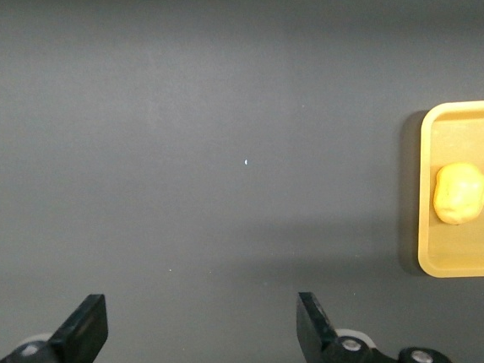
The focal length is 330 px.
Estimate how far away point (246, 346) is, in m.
0.56
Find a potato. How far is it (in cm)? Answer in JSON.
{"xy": [459, 192], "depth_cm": 46.0}
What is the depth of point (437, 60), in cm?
48.8
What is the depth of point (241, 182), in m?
0.52
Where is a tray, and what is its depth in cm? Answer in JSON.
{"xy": [428, 197], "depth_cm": 48.7}
